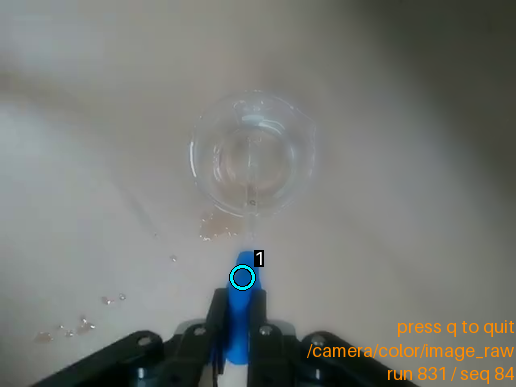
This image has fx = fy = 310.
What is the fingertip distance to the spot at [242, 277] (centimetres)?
1.4 centimeters.
